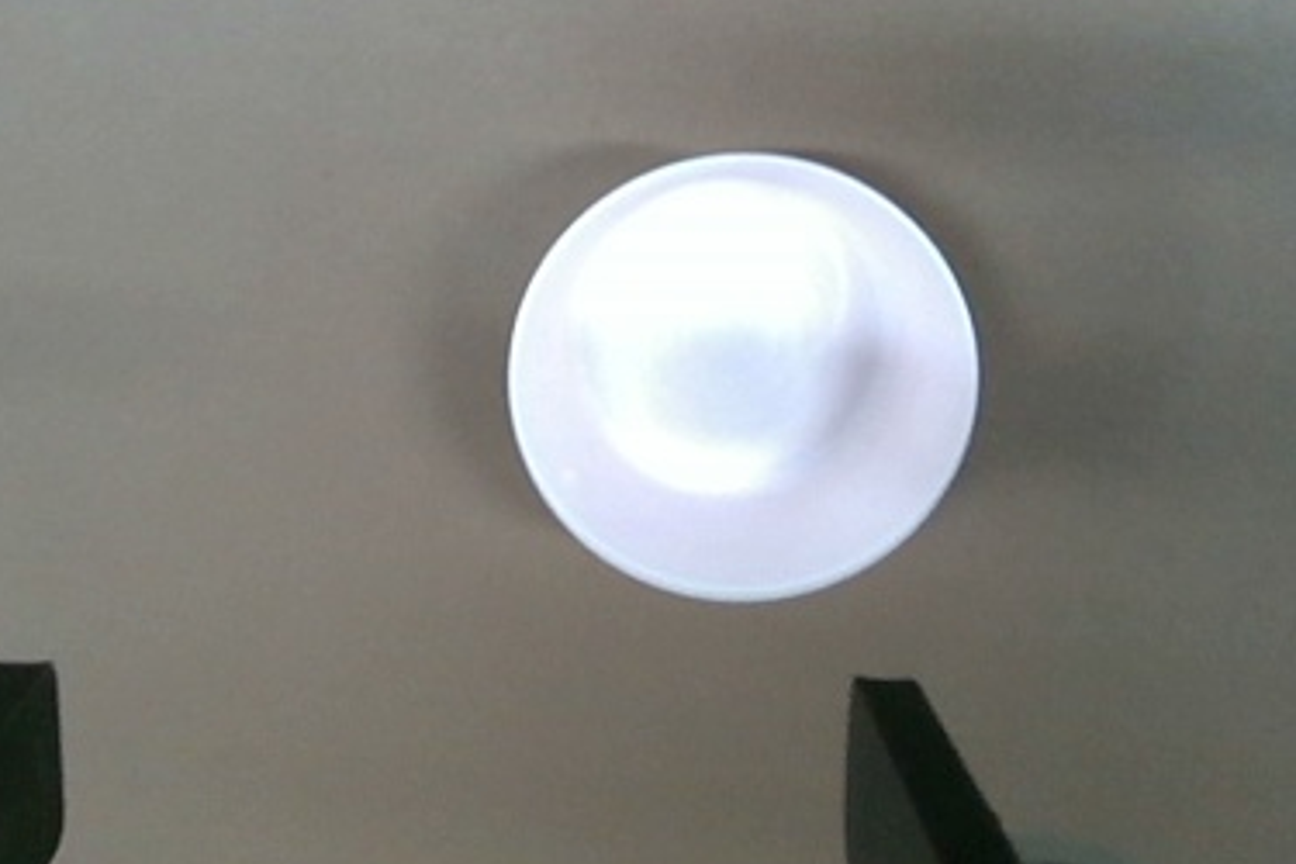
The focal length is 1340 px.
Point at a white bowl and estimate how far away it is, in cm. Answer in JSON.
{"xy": [741, 371], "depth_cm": 37.8}
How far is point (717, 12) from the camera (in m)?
0.369
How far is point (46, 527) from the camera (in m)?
0.414
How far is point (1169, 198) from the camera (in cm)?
37.0
